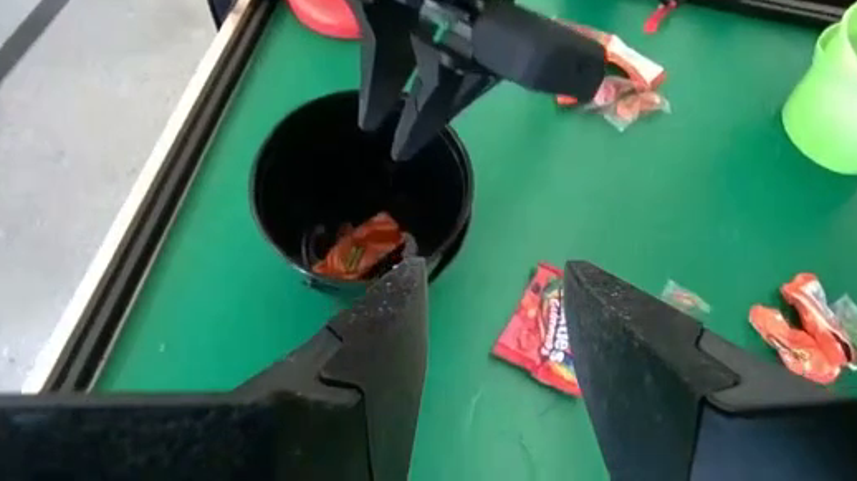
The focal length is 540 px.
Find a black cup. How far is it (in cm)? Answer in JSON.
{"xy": [330, 180], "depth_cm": 44.9}
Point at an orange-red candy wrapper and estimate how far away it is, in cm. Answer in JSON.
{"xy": [811, 362], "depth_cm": 42.1}
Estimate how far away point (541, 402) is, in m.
0.403
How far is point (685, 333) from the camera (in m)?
0.073
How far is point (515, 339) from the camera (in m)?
0.416
